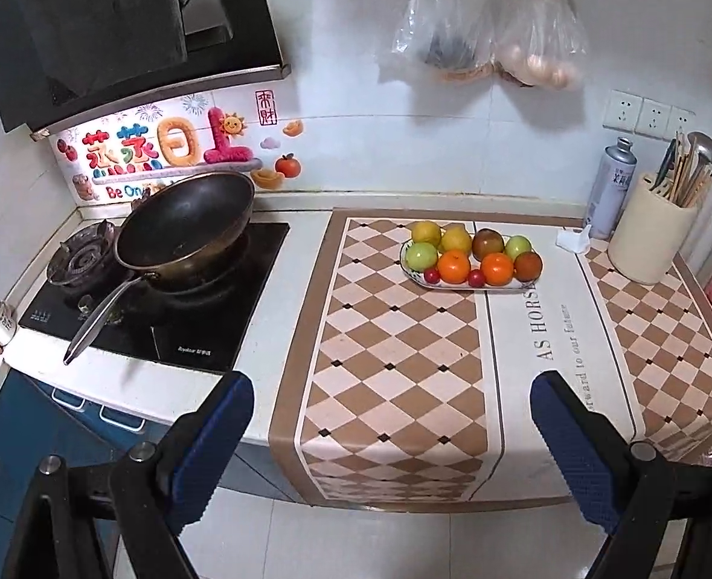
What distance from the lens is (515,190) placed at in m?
0.789

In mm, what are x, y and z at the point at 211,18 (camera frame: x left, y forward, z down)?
(275, 496, -476)

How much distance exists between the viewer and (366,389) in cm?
54.9

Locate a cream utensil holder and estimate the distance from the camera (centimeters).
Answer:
[650,245], 56.7 centimeters

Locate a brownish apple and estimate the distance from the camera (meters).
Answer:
(488,243), 0.671 meters

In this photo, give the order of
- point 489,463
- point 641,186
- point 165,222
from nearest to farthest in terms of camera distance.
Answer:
point 489,463 < point 641,186 < point 165,222

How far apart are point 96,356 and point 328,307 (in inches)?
19.70

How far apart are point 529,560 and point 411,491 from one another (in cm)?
74.8

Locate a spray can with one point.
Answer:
(616,196)

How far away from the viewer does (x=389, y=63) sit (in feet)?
2.036

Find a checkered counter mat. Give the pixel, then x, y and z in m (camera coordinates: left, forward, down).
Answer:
(387,371), at (-0.048, 0.567, 0.129)

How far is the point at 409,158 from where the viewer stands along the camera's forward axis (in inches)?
30.51

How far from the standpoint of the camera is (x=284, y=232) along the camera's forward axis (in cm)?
83.7

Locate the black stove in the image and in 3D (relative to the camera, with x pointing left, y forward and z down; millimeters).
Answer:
(218, 323), at (256, 655, 65)

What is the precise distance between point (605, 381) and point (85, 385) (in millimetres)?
947

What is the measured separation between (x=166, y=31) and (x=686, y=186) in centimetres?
96.5

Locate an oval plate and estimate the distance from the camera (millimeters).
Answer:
(442, 285), 666 millimeters

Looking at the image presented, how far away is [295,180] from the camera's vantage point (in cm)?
85.1

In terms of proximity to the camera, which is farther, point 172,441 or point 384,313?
point 384,313

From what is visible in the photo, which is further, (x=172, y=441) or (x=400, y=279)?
(x=400, y=279)

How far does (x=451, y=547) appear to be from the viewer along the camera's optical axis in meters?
0.951

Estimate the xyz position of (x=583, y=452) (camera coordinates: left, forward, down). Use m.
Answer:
(-0.057, 0.075, 0.043)

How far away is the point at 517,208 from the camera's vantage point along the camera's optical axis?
2.663 ft
